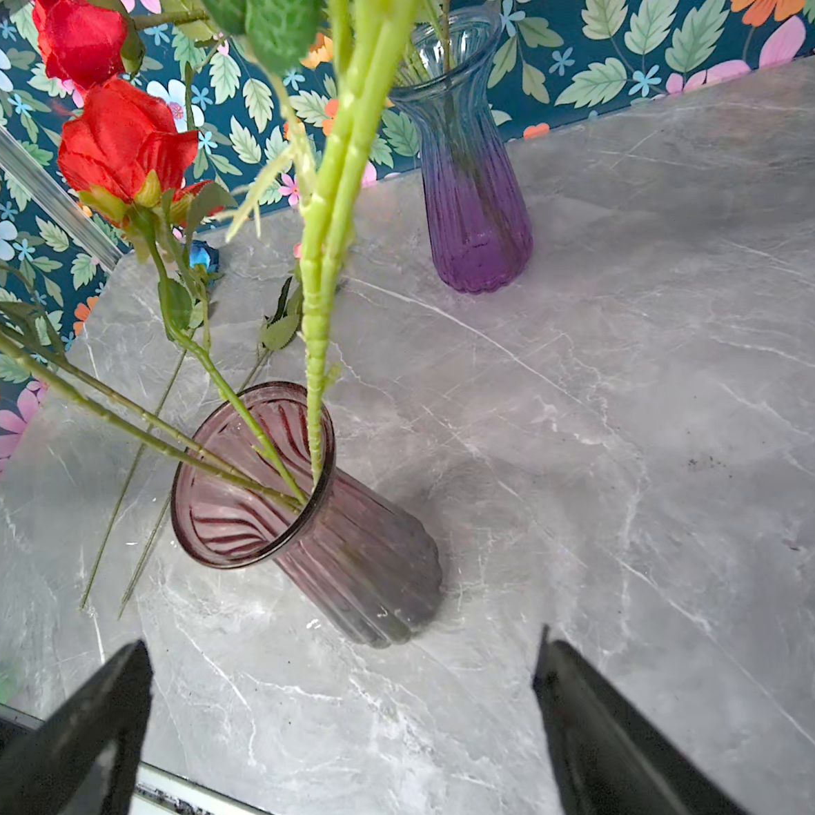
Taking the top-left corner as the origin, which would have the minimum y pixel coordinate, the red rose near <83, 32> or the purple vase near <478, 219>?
the red rose
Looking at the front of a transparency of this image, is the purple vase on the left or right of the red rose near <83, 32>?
right
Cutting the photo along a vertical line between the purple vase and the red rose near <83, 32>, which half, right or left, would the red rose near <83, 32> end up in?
left
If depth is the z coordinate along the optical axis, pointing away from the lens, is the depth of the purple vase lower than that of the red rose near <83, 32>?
no
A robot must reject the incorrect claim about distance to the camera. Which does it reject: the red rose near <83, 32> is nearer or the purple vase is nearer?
the purple vase is nearer
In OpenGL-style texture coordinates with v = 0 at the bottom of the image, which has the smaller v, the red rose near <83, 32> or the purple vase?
the purple vase
